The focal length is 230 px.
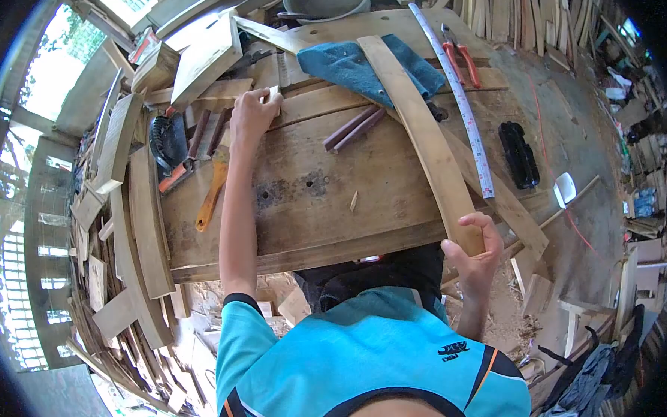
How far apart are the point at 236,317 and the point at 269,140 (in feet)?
0.914

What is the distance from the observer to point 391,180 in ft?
1.064

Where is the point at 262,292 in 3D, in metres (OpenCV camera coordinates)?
(-0.397, 0.467, 1.190)

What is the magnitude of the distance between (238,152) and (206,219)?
0.450 ft

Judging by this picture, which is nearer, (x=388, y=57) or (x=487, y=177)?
(x=487, y=177)

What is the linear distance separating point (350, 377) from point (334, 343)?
2.78 inches

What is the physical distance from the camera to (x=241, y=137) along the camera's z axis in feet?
1.005

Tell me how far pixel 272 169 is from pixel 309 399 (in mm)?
320

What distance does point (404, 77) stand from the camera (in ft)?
1.011

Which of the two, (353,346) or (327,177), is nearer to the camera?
(353,346)

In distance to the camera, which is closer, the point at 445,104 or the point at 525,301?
the point at 445,104

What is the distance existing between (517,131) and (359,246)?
13.02 inches

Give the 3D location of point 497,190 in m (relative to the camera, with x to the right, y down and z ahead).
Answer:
(0.236, -0.028, 0.272)

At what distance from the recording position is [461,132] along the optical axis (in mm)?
317

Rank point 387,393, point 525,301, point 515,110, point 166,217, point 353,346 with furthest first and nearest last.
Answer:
point 525,301
point 166,217
point 515,110
point 353,346
point 387,393

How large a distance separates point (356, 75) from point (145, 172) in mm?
468

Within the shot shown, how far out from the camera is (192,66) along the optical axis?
371 mm

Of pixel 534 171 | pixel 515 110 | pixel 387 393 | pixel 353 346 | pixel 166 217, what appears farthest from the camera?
pixel 166 217

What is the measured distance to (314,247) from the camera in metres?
0.341

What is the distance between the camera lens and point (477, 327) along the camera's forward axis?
241mm

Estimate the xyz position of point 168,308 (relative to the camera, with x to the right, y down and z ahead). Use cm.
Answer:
(-120.3, 72.2, 125.1)

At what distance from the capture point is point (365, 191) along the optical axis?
32.9cm

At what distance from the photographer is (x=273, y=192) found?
0.353 m
